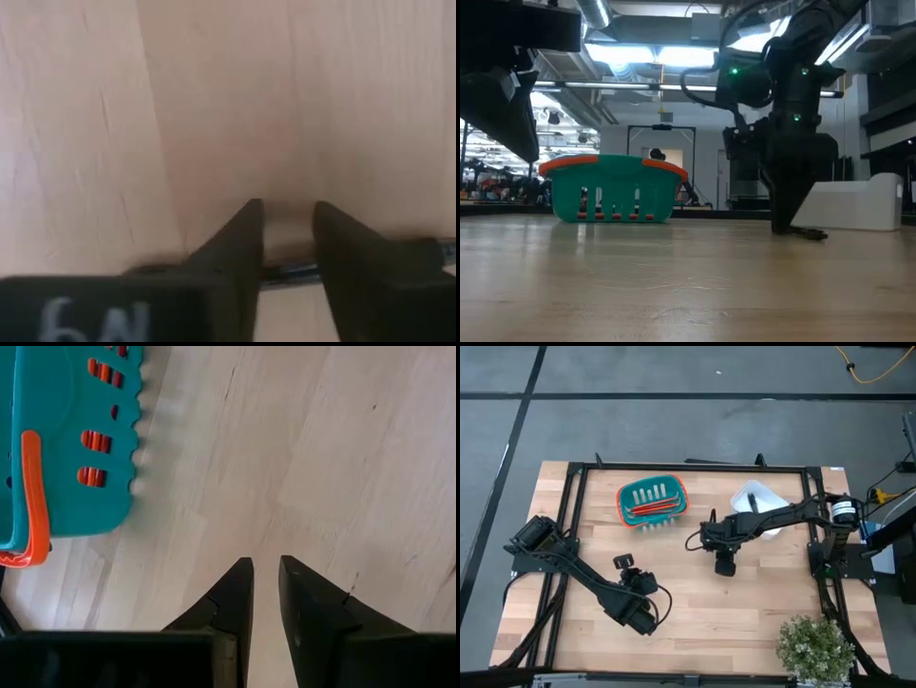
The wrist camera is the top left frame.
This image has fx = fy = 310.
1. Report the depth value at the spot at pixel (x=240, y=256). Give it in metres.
0.071 m.
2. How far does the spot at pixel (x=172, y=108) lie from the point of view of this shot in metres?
0.100 m.
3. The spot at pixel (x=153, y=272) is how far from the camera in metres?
0.113 m.
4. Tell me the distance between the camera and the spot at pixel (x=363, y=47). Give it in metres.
0.087 m.
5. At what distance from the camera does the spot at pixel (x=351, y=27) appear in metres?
0.087 m.
